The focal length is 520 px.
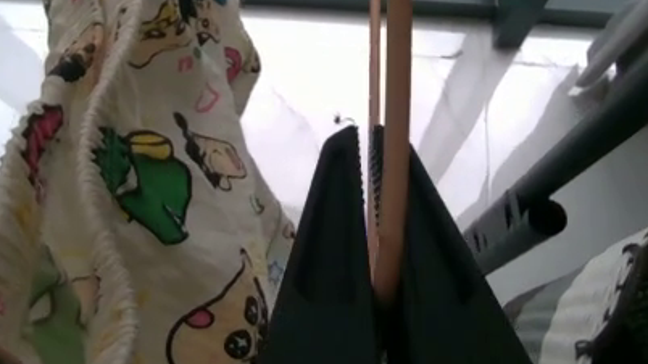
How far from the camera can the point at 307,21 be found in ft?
4.06

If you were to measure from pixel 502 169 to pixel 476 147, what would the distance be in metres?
0.07

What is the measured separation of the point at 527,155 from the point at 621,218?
227 mm

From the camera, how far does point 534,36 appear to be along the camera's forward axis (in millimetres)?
1234

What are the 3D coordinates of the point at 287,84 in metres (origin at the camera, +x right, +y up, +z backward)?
(-0.084, 0.223, -1.184)

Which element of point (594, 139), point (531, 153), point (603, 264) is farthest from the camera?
point (531, 153)

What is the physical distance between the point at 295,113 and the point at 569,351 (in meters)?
0.74

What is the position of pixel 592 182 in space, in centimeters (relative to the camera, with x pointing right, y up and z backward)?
(57.3, -0.1, -112.0)

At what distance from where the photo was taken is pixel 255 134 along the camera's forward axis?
1142 mm

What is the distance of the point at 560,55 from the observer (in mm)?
1220

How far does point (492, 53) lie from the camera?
1218mm

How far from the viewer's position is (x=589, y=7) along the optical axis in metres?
1.20

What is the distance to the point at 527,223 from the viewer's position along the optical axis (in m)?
0.34

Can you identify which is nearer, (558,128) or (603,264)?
(603,264)

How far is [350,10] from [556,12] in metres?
0.49

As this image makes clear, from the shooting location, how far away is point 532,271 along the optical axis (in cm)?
105.9

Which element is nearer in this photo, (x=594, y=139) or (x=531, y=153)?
(x=594, y=139)

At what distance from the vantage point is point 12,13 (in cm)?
122.7

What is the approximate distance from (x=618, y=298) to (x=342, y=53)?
82.5 cm

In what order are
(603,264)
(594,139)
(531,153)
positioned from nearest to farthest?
(594,139) < (603,264) < (531,153)

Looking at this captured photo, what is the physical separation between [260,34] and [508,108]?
0.60m

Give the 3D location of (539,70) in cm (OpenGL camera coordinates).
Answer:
(50.0, 26.1, -120.7)
